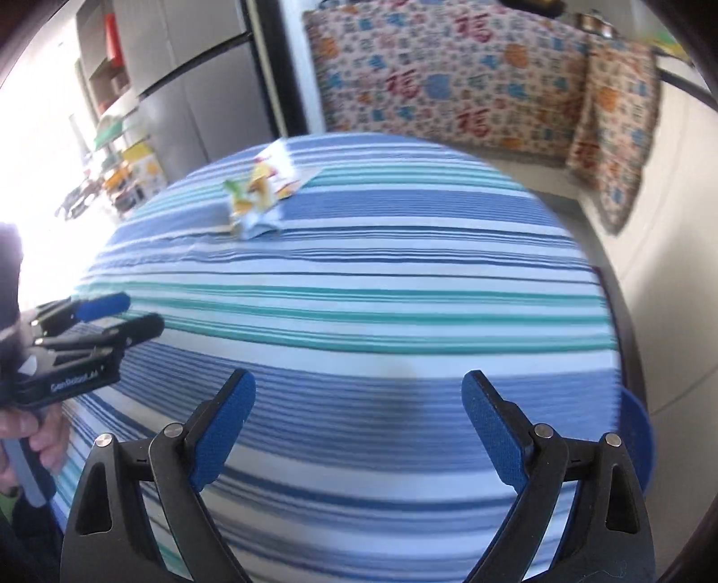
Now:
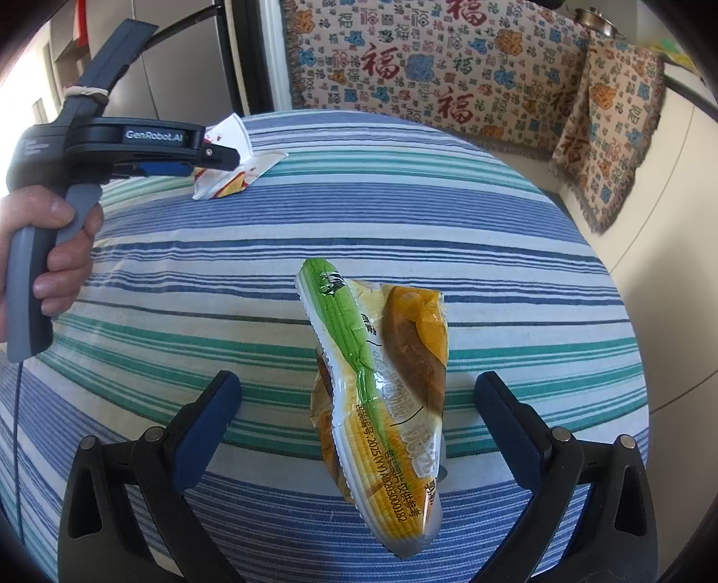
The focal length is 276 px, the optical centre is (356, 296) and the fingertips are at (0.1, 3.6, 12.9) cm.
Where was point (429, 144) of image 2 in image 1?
[433, 159]
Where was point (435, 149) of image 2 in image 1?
[437, 163]
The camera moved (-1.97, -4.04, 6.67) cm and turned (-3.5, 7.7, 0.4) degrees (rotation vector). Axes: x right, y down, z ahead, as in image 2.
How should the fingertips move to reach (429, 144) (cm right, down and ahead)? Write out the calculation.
Same point in image 1: (433, 159)
Lens distortion: large, but it has little effect on this depth
With the camera's turn undone = (433, 159) rotated by (3.5, -7.7, -0.4) degrees = (395, 141)
Shift in x = 395 - 429 = -34 px
Pixels from centre = 395 - 356 = 39 px
Depth = (focal length * move right - pixels from centre * move ahead) / shift = (276 * (-1.97) - 39 * 6.67) / (-34) = (-543.72 - 260.13) / (-34) = -803.85 / (-34) = 23.6 cm
Right of the camera ~ 7.2 cm
Down from the camera ~ -15.1 cm
Offset = (right, down, depth) - fingertips = (7.2, -15.1, 23.6) - (0.1, 3.6, 12.9) = (7.1, -18.7, 10.7) cm
Between the fingers? no
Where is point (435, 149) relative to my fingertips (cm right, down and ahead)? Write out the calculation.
Same point in image 1: (437, 163)
Lens distortion: large, but it has little effect on this depth
With the camera's turn undone = (437, 163) rotated by (3.5, -7.7, -0.4) degrees = (399, 146)
Shift in x = 399 - 435 = -36 px
Pixels from centre = 399 - 356 = 43 px
Depth = (focal length * move right - pixels from centre * move ahead) / shift = (276 * (-1.97) - 43 * 6.67) / (-36) = (-543.72 - 286.81) / (-36) = -830.53 / (-36) = 23.1 cm
Right of the camera ~ 7.6 cm
Down from the camera ~ -14.2 cm
Offset = (right, down, depth) - fingertips = (7.6, -14.2, 23.1) - (0.1, 3.6, 12.9) = (7.5, -17.8, 10.2) cm
Between the fingers? no
